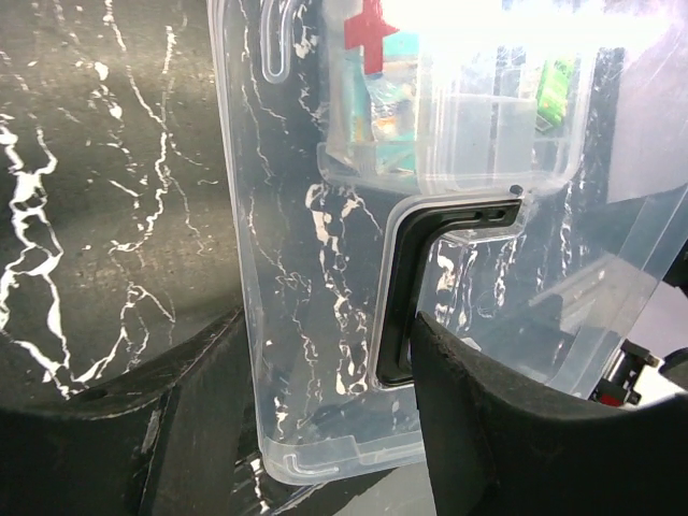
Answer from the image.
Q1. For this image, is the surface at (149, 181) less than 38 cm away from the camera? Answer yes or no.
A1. Yes

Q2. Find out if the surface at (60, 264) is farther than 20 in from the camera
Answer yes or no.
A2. No

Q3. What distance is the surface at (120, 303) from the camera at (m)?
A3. 0.27 m

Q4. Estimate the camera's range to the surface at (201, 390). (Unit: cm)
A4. 9 cm

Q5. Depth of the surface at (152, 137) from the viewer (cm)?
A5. 26 cm

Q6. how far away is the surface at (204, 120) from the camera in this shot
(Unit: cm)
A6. 27 cm

